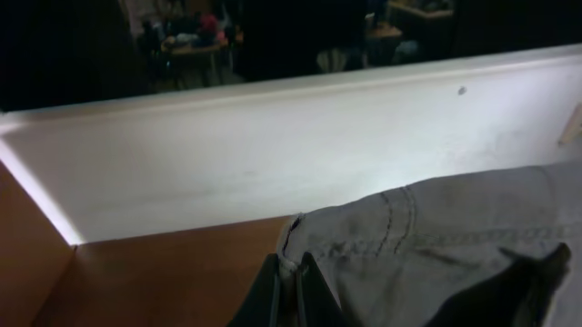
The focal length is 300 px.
(1) What's the camera's distance to the white wall located at 272,155? No need to be exact.
Solution: 75 cm
(2) Find the distance between pixel 401,90 and the camera. No need to be exact.
Solution: 68 cm
(3) How far into the scene is pixel 229,156, counting from the camera? No need to be exact.
Solution: 73 cm
(4) Find the distance between pixel 35,123 and the camera. No need to be exact.
Solution: 62 cm
(5) If you measured from the camera, would pixel 246,142 or pixel 145,30 be closer?
Solution: Pixel 145,30
(6) Straight-line distance, the white wall located at 272,155 to pixel 35,123? No need to be exact.
Solution: 51 cm
(7) What depth would a depth sensor at the camera report for pixel 83,117? No need to be exact.
Solution: 63 cm
